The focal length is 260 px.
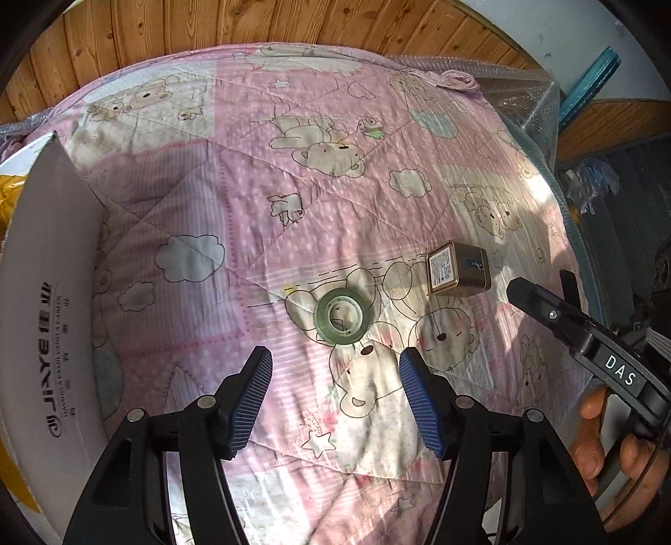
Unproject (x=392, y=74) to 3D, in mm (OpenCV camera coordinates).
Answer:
(116, -422, 383)

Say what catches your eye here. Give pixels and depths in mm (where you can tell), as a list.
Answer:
- green tape roll (344, 311): 224 mm
- pink bear-print quilt (336, 176): 261 mm
- small tan box (457, 268): 221 mm
- white cardboard container (50, 302)

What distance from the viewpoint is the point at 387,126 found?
31.7 centimetres

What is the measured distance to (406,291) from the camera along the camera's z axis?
0.812 ft

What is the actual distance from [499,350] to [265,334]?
0.897 feet

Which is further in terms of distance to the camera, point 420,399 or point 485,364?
point 485,364

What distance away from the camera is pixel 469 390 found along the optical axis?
24.0 cm

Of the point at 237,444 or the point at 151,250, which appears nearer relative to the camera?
the point at 237,444

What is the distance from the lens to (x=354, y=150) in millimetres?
277

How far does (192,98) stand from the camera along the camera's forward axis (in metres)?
0.240

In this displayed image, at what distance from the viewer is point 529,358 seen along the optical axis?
0.932ft

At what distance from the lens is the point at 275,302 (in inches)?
8.25

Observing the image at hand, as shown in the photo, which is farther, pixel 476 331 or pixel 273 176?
pixel 476 331

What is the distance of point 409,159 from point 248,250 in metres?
0.243

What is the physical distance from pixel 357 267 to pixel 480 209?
9.17 inches

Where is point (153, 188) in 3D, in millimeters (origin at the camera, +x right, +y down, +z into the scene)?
(-184, -97, 199)

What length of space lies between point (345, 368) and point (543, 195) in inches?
22.79

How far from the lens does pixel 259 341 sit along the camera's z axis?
0.648 ft
